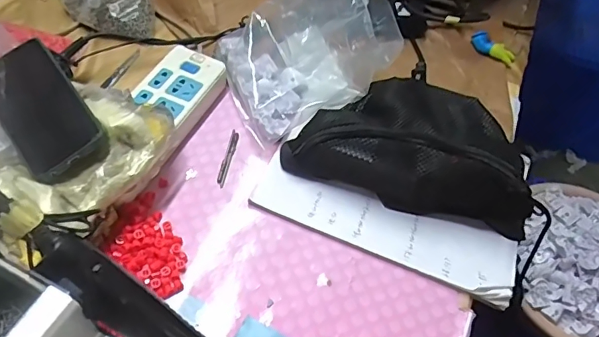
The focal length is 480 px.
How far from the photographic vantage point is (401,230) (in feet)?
1.761

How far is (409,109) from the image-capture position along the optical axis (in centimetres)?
55.8

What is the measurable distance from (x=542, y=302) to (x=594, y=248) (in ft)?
0.540

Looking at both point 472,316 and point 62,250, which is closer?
point 62,250

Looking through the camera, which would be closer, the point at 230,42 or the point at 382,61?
the point at 382,61

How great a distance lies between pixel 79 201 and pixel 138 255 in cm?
7.7

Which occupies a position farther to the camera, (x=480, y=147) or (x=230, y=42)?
(x=230, y=42)

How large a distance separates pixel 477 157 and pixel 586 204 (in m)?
0.619

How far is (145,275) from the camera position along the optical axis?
470 millimetres

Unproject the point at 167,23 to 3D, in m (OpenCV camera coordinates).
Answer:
(-0.204, -0.224, 0.743)

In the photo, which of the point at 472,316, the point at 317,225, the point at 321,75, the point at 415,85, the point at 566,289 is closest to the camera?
the point at 472,316

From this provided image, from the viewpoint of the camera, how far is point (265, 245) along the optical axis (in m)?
0.517

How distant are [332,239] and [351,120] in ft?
0.447

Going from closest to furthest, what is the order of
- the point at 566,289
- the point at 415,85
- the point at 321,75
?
the point at 415,85
the point at 321,75
the point at 566,289

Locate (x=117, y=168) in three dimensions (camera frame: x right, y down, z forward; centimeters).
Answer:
(-18.0, 0.0, 47.6)

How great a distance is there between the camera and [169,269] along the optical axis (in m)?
0.480

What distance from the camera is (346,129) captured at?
0.524 meters

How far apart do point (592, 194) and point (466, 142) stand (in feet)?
2.134

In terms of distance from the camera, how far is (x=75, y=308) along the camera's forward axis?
0.315 m

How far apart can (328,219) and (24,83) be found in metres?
0.399

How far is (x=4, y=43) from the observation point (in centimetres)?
56.6

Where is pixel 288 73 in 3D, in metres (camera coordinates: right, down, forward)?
(-0.015, -0.131, 0.661)

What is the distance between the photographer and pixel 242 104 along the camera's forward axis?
62.5 centimetres
